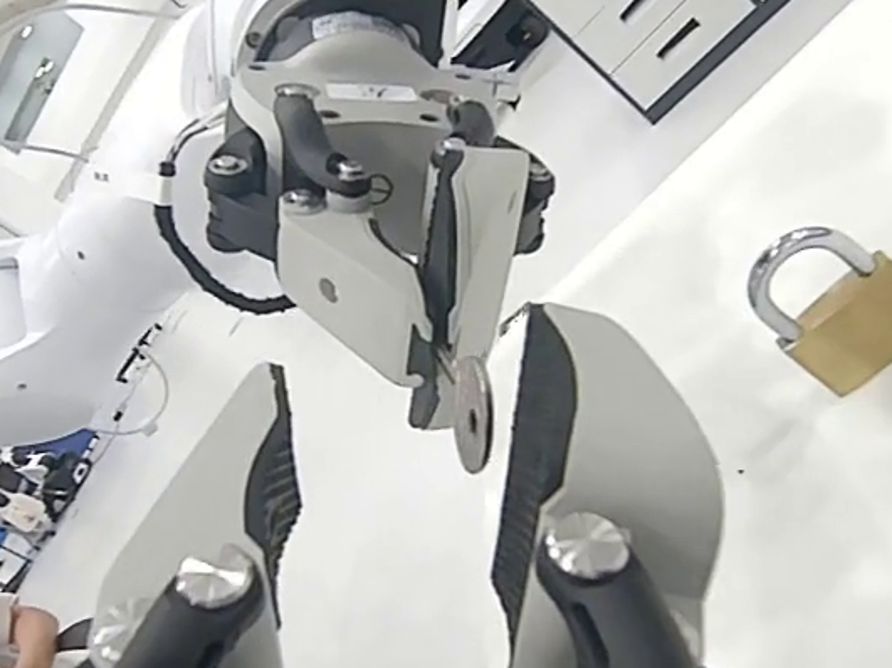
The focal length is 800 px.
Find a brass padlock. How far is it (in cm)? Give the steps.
Pixel: (850, 326)
Edge pixels: (784, 352), (883, 253)
Span in pixels = sqrt((883 - 784)^2 + (352 - 253)^2) = 140 px
Real span: about 4.5 cm
Depth = focal length * real span / span in pixels = 800 * 4.5 / 140 = 25.7 cm
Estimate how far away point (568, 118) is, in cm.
275.7
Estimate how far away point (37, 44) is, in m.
4.99
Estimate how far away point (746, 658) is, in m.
0.26
